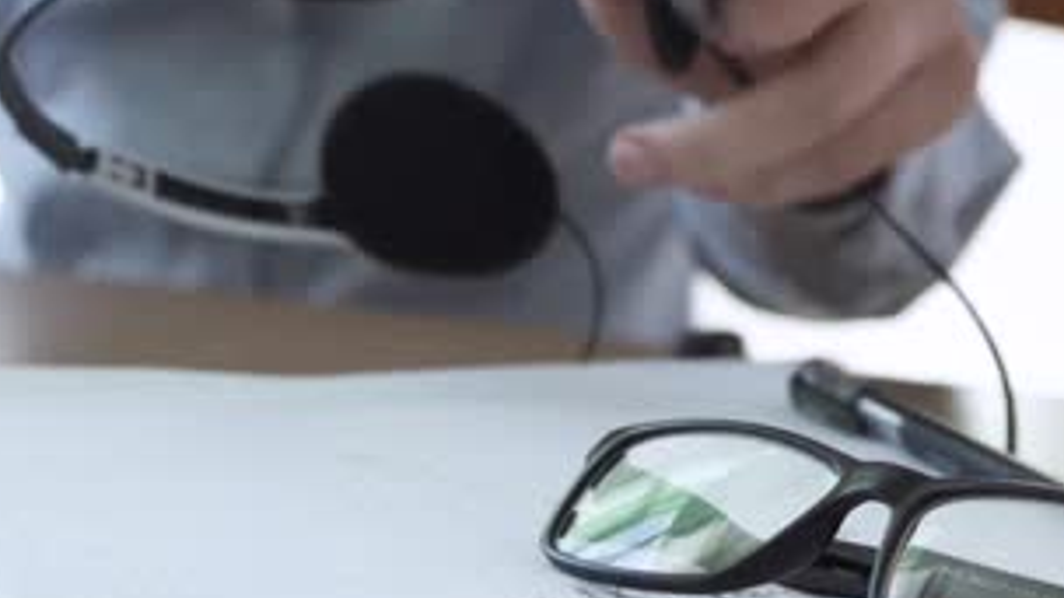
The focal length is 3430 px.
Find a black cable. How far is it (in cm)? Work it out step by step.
Location: (922, 257)
Edges: (712, 43), (1016, 452)
Size in pixels = √((1016 - 712)² + (452 - 43)²) = 510 px
True size ≈ 12.5 cm
Distance = focal length · true size / size in pixels = 3430 · 12.5 / 510 = 84.1 cm
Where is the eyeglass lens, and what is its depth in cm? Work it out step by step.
Location: (691, 505)
Edges: (558, 533), (834, 470)
Size in pixels = √((834 - 558)² + (533 - 470)²) = 283 px
True size ≈ 5.0 cm
Distance = focal length · true size / size in pixels = 3430 · 5.0 / 283 = 60.6 cm
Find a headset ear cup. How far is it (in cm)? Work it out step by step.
Location: (435, 180)
Edges: (323, 138), (554, 225)
Size in pixels = √((554 - 323)² + (225 - 138)²) = 247 px
True size ≈ 6.5 cm
Distance = focal length · true size / size in pixels = 3430 · 6.5 / 247 = 90.3 cm
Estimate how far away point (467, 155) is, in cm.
90.9
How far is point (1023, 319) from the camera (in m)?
1.297
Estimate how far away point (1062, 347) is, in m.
1.272
